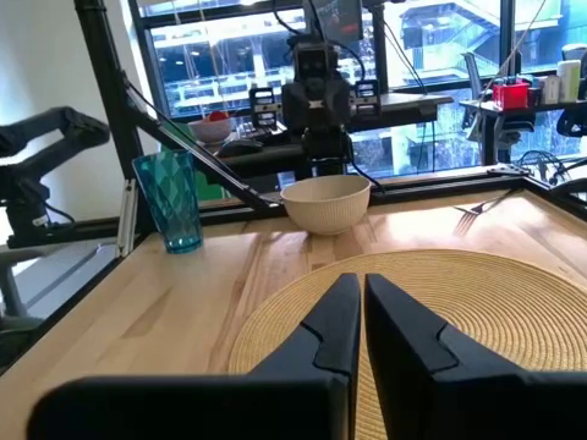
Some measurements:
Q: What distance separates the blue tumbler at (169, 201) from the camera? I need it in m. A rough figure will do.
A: Measured from the camera, the blue tumbler at (169, 201) is 0.64 meters away.
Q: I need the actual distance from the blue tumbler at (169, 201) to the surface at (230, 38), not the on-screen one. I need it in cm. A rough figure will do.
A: The blue tumbler at (169, 201) and the surface at (230, 38) sit about 308 centimeters from each other.
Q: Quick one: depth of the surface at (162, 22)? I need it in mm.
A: The z-distance from the camera to the surface at (162, 22) is 3359 millimeters.
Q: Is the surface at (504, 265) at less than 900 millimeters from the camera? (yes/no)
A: Yes
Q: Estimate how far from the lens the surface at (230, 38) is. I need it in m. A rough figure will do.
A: The estimated depth of the surface at (230, 38) from the camera is 3.33 meters.
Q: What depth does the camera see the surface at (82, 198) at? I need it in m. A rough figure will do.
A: The surface at (82, 198) has a depth from the camera of 3.51 meters.
